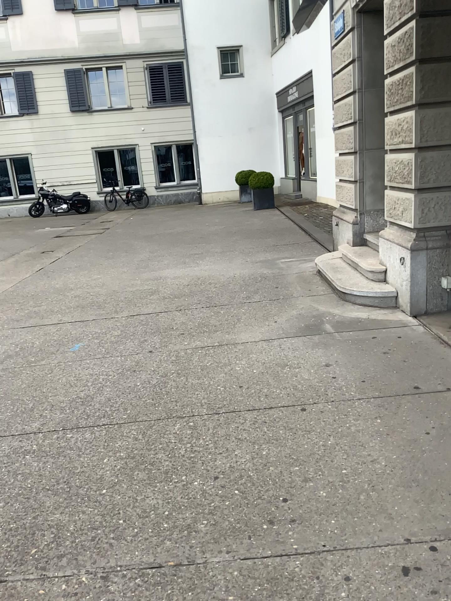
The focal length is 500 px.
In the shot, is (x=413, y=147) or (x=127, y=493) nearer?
(x=127, y=493)

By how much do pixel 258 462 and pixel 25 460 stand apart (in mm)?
1255

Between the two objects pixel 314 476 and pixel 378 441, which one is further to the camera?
pixel 378 441

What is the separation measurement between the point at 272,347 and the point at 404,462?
66.2 inches

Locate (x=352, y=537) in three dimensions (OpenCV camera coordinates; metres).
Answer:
(0.49, 0.93, 1.91)

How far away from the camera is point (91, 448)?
2.73 m

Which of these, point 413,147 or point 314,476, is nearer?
point 314,476

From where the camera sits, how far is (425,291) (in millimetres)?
4234

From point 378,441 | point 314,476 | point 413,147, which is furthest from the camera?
point 413,147

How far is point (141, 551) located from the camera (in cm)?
197

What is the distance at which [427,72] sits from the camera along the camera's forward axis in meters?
3.81

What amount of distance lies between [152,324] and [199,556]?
3.01 meters

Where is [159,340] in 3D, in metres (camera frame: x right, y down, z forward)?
(-0.56, 0.40, 4.31)

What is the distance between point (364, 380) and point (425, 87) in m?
2.33

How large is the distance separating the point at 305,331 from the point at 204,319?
1.04m

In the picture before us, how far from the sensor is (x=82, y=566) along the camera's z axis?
1923 mm

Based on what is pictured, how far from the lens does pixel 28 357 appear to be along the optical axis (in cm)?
426

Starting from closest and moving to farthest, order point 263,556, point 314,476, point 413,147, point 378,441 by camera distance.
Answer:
1. point 263,556
2. point 314,476
3. point 378,441
4. point 413,147

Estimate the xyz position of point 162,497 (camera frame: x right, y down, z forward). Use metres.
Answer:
(-0.28, 0.93, 2.27)

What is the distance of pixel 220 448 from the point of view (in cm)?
261

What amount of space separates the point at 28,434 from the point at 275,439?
1463 mm

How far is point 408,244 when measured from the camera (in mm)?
4121

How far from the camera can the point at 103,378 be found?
369 centimetres
